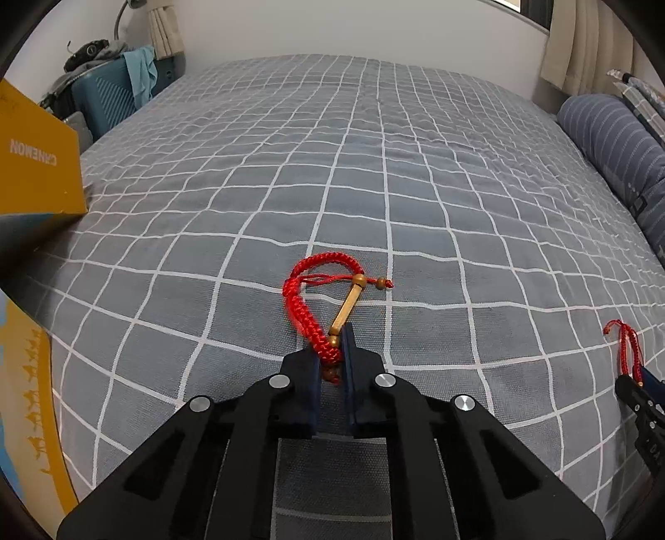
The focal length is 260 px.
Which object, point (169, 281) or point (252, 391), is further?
point (169, 281)

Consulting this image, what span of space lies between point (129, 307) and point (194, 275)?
5.0 centimetres

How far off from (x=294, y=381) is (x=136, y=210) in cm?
23.4

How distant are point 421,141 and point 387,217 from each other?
0.21 metres

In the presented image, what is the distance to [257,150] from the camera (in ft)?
0.87

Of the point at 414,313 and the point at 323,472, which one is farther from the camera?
the point at 414,313

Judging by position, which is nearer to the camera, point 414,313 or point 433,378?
point 433,378

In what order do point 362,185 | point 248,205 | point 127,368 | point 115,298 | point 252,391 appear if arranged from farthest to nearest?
point 362,185
point 248,205
point 115,298
point 127,368
point 252,391

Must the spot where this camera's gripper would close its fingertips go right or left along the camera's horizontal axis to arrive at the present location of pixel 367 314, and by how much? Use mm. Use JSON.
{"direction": "right", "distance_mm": 19}

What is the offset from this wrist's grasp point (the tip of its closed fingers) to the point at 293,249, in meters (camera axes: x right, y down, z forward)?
(-0.023, -0.049, 0.026)

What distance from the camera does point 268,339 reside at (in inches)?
4.57

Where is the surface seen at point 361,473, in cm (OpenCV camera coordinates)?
(1.2, 8.1, 7.9)

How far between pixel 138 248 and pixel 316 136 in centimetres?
24.7

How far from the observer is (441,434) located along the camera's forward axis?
0.209ft

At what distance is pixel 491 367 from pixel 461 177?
0.21 metres

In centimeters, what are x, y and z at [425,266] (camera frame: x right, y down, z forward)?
(5.9, -0.4, 15.2)

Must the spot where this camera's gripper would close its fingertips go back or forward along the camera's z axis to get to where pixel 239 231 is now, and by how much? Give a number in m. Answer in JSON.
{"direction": "forward", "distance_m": 0.035}

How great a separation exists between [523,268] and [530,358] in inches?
3.03

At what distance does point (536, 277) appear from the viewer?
149 millimetres

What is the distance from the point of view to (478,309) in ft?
0.43

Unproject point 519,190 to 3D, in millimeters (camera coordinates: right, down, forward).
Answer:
(235, -104, 244)

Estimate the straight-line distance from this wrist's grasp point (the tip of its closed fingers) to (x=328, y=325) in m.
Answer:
0.01

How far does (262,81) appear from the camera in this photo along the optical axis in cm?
53.6

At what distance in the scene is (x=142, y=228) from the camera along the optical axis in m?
0.17

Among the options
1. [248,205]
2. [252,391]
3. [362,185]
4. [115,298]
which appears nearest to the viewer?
[252,391]

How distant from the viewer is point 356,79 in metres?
0.53

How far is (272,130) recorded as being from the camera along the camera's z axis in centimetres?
31.5
